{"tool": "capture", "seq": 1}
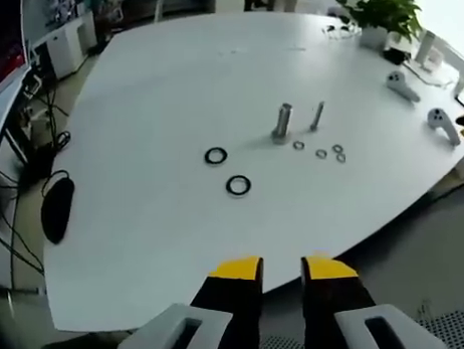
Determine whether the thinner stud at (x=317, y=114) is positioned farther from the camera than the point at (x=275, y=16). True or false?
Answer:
False
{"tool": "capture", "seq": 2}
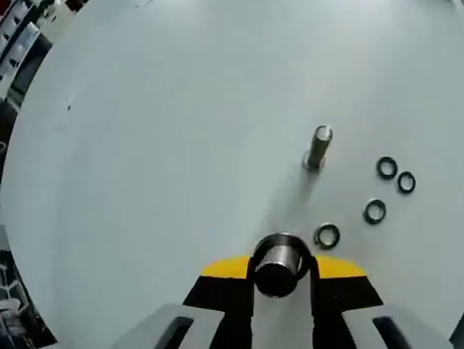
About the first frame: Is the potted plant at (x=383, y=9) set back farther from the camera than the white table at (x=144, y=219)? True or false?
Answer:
True
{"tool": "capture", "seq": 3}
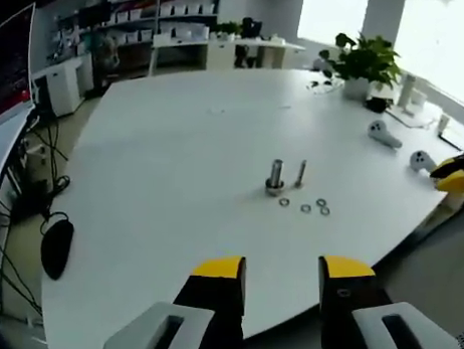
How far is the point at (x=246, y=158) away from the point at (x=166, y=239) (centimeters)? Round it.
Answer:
25 cm
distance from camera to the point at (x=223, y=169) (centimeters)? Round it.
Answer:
44 cm
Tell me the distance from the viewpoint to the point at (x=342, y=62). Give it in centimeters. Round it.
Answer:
82 cm
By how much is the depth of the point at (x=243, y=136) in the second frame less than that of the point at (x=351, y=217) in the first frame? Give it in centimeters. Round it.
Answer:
9 cm
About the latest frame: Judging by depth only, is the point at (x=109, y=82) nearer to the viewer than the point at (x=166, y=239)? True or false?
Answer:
False
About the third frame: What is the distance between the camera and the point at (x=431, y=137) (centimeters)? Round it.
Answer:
64 cm
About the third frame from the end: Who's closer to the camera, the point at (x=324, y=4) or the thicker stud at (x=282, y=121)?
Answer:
The thicker stud at (x=282, y=121)
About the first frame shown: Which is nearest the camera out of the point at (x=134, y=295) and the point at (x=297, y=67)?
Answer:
The point at (x=134, y=295)
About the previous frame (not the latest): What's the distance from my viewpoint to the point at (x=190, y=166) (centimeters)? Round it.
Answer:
18 cm
